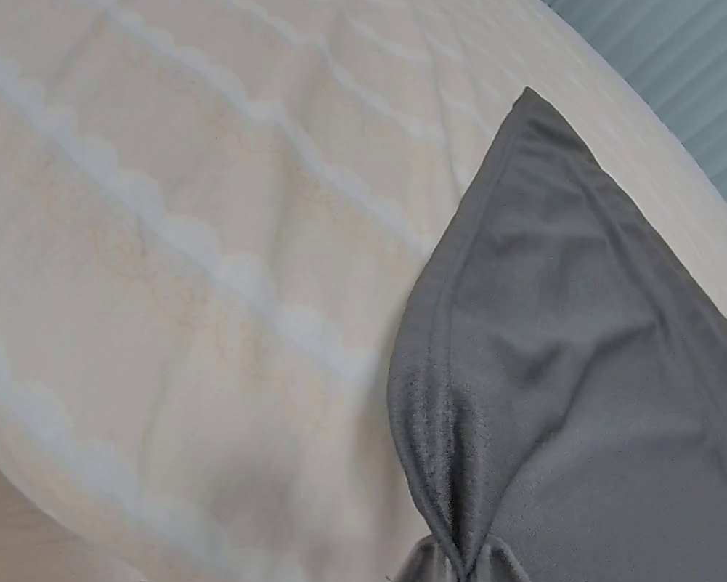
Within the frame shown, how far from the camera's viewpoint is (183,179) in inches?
5.77

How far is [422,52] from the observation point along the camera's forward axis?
0.937 feet

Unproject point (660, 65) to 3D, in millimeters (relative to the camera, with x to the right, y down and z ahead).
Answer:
(1061, -931, 1065)

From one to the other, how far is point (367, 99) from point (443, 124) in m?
0.054

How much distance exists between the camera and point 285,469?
0.111m

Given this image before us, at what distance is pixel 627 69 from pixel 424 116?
152.6 cm

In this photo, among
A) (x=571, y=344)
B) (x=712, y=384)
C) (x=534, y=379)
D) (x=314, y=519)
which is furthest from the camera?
(x=712, y=384)

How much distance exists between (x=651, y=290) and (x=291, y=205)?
0.266 meters

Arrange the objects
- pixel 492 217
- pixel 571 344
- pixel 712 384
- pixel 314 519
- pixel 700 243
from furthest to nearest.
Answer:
pixel 700 243 → pixel 712 384 → pixel 492 217 → pixel 571 344 → pixel 314 519

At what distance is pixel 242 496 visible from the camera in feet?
0.339

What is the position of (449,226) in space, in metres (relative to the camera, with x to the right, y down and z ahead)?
(0.042, -0.033, 0.188)

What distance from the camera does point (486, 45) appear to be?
0.388 metres

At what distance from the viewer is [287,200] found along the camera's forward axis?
0.533 ft

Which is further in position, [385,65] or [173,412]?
[385,65]

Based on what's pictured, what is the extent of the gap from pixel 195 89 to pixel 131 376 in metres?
0.137

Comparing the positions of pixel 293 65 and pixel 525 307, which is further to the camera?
pixel 293 65

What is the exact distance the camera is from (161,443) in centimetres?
10.3

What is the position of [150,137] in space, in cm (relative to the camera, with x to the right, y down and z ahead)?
(-9.0, -6.4, 14.9)

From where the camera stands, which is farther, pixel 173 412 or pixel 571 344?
pixel 571 344

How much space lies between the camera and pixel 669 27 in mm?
966

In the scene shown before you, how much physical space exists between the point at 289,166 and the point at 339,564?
6.25 inches

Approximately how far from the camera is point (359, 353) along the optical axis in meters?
0.139

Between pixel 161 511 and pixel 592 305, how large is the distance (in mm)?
224
